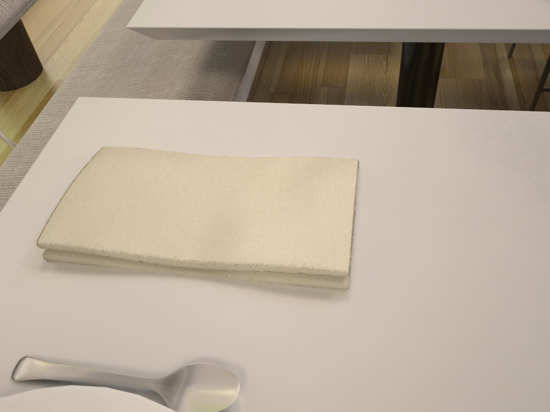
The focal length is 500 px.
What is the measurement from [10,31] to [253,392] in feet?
6.34

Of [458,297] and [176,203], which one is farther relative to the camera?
[176,203]

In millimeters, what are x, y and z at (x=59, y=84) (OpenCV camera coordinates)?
(-864, -488, 1973)

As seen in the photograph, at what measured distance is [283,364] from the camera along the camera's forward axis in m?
0.37

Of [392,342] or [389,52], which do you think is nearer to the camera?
[392,342]

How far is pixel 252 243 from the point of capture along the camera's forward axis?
0.42 m

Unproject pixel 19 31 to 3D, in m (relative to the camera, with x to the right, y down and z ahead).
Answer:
(-0.98, -0.67, 1.88)

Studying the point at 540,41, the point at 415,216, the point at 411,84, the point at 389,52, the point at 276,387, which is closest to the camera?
the point at 276,387

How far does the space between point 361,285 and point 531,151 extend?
0.23 metres

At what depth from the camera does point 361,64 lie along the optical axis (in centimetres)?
187

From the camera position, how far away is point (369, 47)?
76.1 inches

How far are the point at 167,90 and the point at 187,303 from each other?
0.72 metres

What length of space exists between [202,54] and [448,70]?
42.1 inches

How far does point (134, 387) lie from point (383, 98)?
1.53 metres

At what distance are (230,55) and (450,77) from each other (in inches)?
39.7

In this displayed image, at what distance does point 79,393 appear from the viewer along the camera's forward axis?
0.34 meters

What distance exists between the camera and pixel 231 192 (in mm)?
470

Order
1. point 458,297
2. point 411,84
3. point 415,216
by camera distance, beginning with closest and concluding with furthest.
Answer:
1. point 458,297
2. point 415,216
3. point 411,84

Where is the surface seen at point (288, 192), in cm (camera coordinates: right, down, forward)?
(1, -1, 45)

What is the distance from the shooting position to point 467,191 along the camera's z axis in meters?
0.46

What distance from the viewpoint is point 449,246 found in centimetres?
42

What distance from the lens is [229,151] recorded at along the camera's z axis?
52 centimetres

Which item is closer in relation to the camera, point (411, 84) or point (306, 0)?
point (306, 0)
